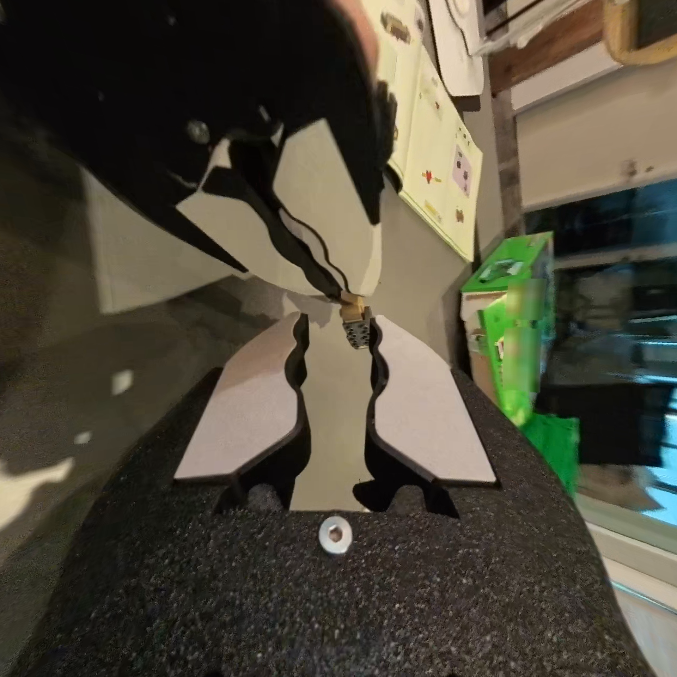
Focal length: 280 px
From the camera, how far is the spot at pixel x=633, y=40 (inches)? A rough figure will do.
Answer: 11
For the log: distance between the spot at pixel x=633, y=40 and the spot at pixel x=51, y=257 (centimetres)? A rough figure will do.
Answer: 53
